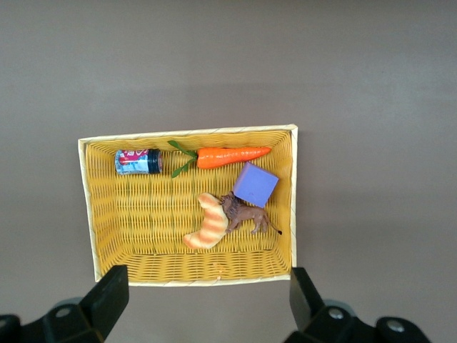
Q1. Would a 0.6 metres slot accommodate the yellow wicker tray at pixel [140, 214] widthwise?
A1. yes

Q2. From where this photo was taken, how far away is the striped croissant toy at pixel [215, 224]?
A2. 0.539 metres

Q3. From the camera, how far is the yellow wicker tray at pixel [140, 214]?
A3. 0.569 metres

